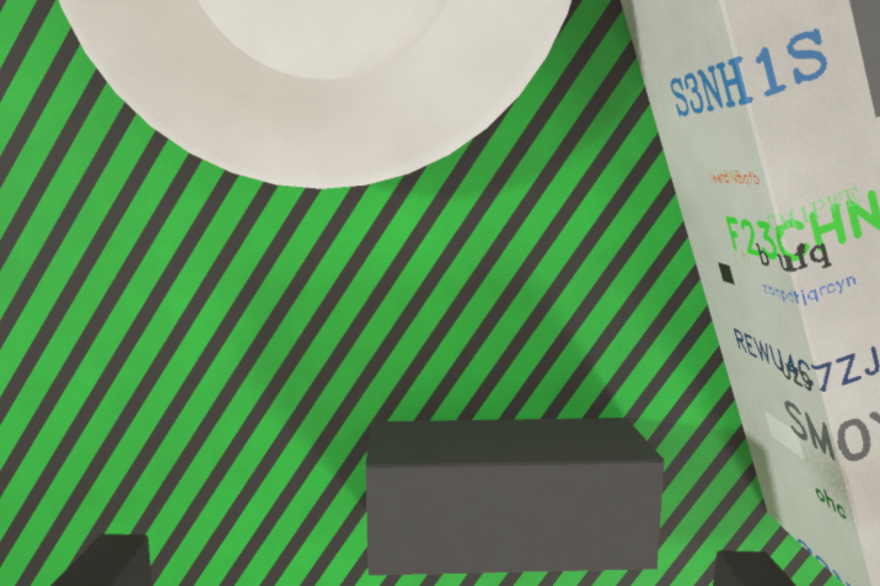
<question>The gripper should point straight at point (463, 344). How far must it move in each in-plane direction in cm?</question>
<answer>1.1 to the right; 0.0 up</answer>
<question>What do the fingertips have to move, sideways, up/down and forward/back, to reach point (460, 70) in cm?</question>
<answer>0.8 to the right; 9.6 up; 12.6 forward</answer>
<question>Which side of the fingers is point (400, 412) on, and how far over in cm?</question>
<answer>1.2 to the left</answer>
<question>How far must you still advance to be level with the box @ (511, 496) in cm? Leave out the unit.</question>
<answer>9.8</answer>
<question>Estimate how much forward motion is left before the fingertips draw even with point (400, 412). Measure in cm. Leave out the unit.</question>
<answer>13.5</answer>
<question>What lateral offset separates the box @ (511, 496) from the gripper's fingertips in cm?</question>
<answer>2.6 to the right</answer>
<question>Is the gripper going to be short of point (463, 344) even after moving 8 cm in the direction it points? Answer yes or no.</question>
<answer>yes</answer>
